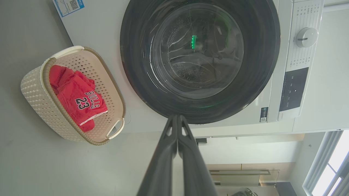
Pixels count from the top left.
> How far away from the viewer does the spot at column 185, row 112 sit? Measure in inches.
Roughly 17.5 inches.
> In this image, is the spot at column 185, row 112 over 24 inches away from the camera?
No
